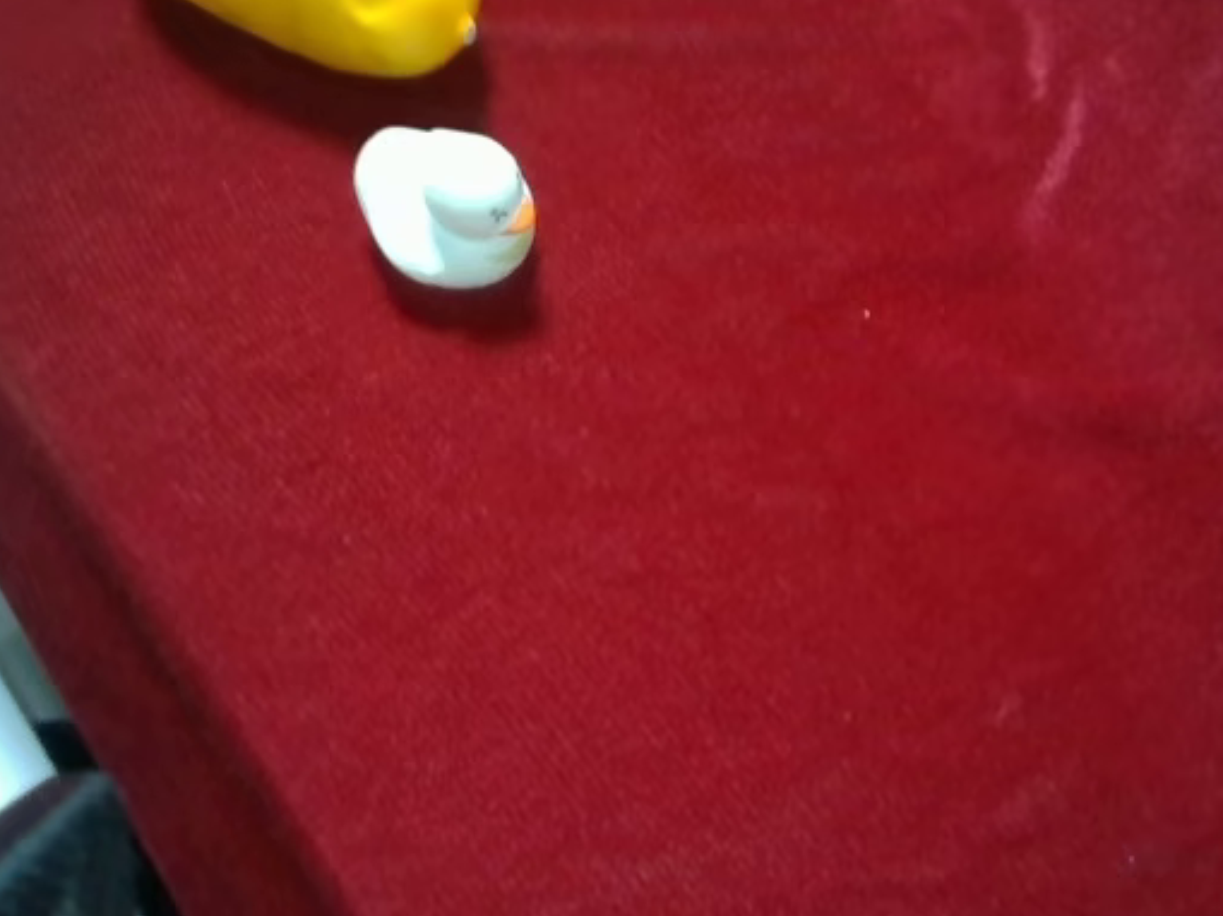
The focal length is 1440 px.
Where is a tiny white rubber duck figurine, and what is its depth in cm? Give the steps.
Pixel: (448, 203)
Endpoints: (361, 207), (534, 207)
Size in the image = 534 - 361 = 173 px
Actual size ≈ 4.8 cm
Depth = focal length * actual size / size in the image = 1440 * 4.8 / 173 = 40.0 cm
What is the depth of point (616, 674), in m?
0.375
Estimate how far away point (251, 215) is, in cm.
41.8
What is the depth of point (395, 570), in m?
0.382
